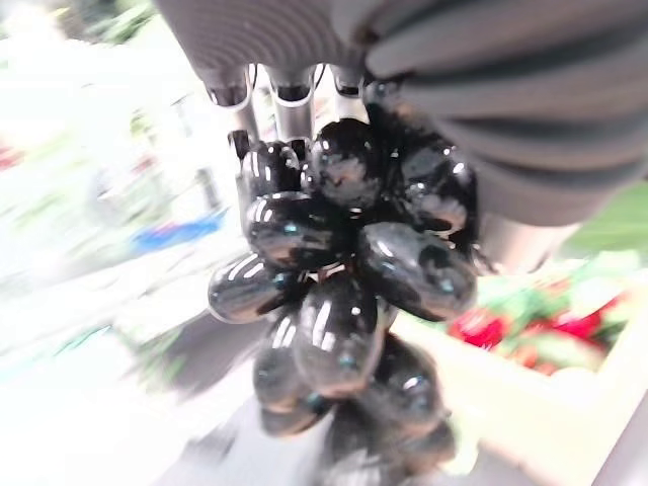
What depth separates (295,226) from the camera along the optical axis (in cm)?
7.5

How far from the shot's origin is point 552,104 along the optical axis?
4.1cm

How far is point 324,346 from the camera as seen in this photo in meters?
0.063

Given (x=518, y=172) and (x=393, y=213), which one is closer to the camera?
(x=518, y=172)

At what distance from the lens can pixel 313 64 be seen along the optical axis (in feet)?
0.232

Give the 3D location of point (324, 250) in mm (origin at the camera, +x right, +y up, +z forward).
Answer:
(-2, 2, 78)

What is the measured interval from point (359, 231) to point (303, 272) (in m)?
0.018

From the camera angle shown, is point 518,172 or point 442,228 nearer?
point 518,172

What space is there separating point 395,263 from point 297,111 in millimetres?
73

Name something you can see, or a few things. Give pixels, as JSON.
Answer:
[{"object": "grapes", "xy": [344, 273]}]

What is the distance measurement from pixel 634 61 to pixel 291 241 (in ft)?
0.204

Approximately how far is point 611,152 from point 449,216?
34 mm

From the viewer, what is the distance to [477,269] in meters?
0.080

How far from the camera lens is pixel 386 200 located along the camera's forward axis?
0.288 feet

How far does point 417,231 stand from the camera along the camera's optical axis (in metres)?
0.082

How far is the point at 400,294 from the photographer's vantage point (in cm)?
7.0

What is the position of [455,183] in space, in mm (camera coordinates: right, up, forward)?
(29, 18, 74)
